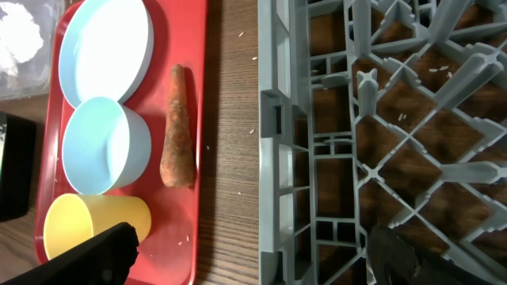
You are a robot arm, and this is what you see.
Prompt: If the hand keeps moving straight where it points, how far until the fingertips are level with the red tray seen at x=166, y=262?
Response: Close to 0.137 m.

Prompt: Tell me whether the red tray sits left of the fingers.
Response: Yep

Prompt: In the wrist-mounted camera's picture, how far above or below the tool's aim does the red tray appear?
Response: I'd say 0.177 m down.

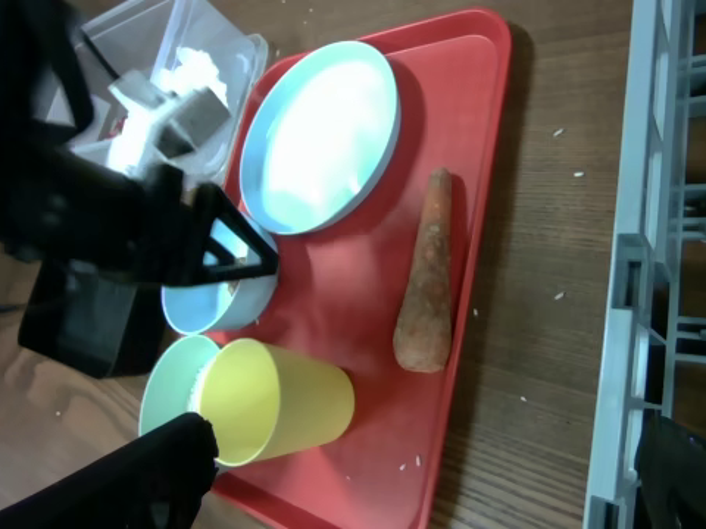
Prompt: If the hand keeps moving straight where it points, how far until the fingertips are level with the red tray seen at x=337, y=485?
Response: Close to 0.167 m.

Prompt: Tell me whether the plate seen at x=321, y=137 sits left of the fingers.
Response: Yep

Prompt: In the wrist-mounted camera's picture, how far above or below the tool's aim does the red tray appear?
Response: I'd say 0.210 m down.

